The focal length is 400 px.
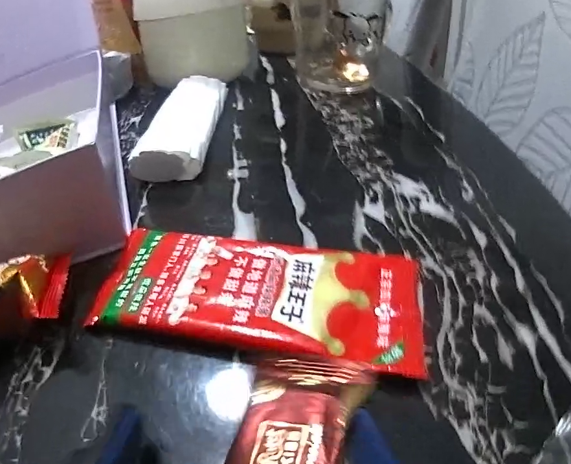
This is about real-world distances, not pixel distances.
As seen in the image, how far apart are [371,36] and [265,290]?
250mm

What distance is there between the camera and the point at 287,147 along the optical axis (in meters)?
0.257

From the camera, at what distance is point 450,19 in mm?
410

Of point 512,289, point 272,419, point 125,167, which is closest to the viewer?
point 272,419

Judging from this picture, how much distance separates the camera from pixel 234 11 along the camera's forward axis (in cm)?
30.5

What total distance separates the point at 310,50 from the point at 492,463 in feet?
1.046

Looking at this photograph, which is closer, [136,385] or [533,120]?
[136,385]

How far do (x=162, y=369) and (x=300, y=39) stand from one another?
11.52 inches

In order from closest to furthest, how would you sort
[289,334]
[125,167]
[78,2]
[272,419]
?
[272,419] < [289,334] < [125,167] < [78,2]

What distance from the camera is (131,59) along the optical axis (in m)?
0.332

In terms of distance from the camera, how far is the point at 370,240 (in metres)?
0.188

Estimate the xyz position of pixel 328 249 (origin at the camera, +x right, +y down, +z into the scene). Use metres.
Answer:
(0.020, 0.008, 0.183)

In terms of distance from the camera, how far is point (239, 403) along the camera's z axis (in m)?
0.126

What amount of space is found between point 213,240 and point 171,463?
0.314 feet

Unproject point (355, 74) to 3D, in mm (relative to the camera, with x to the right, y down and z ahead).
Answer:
(61, -136, 322)

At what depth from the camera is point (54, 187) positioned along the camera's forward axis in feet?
0.502

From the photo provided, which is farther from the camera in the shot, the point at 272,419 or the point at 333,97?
the point at 333,97

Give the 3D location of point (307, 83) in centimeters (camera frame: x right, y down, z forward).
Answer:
(2.1, -13.3, 33.9)

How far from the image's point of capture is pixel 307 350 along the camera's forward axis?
0.435 ft

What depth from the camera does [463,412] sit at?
12.1 cm

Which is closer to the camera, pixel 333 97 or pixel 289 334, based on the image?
pixel 289 334

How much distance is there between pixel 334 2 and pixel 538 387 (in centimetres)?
28.8
